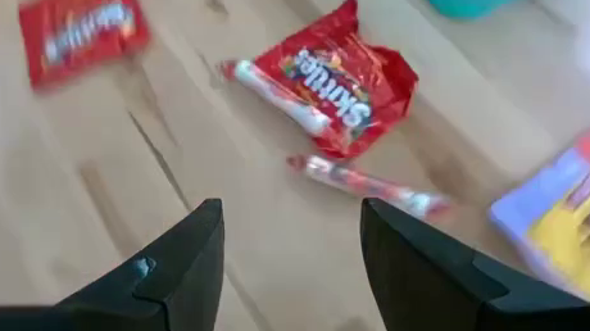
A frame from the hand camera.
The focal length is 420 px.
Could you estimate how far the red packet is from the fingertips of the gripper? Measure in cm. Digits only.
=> 13.4
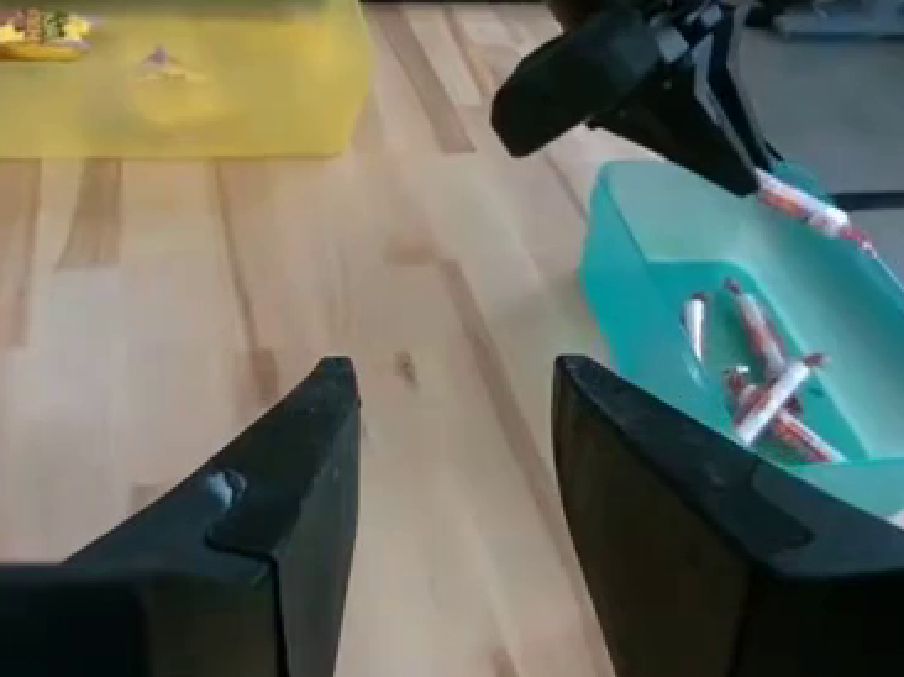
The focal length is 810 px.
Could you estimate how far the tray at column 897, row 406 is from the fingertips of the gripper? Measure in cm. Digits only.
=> 35.4
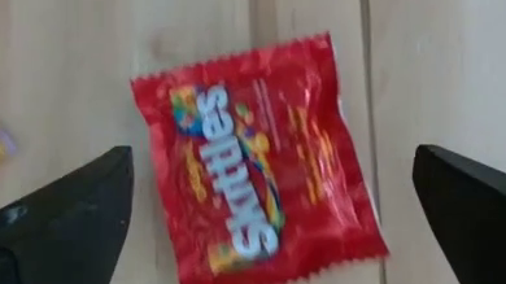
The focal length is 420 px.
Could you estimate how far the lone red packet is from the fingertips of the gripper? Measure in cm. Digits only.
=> 3.7
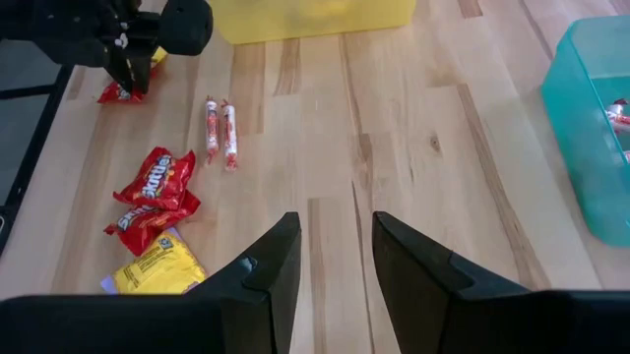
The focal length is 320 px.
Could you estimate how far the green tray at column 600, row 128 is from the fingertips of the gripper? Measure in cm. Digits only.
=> 24.3
